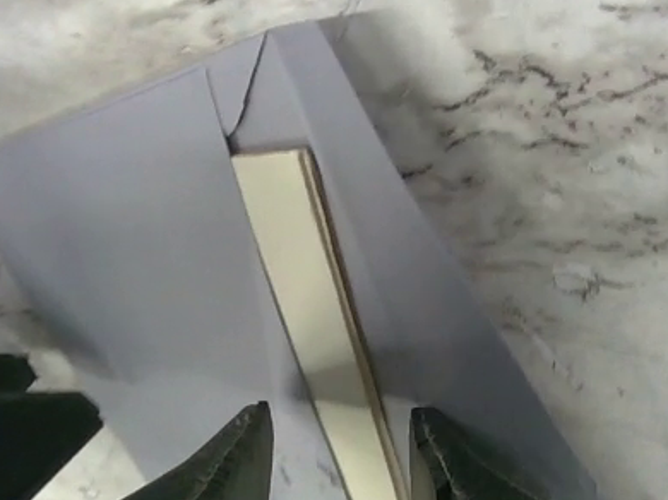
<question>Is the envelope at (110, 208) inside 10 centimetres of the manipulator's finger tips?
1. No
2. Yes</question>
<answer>2</answer>
